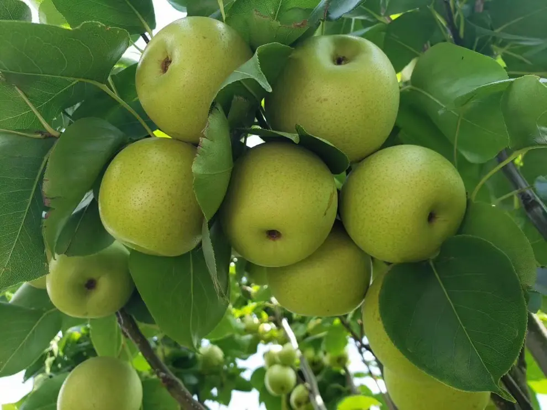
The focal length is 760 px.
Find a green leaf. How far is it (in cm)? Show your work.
Location: (458, 314)
Edges: (422, 263), (508, 395)
Size in pixels = √((508 − 422)² + (395 − 263)²) = 158 px
True size ≈ 9.2 cm
Distance = focal length × true size ÷ size in pixels = 760 × 9.2 ÷ 158 = 44.3 cm
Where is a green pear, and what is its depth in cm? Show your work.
Location: (337, 93)
Edges: (278, 79), (398, 108)
Size in pixels = √((398 − 278)² + (108 − 79)²) = 123 px
True size ≈ 7.4 cm
Distance = focal length × true size ÷ size in pixels = 760 × 7.4 ÷ 123 = 45.7 cm
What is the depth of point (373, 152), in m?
0.483
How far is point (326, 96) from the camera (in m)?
0.452
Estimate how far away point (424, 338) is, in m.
0.443
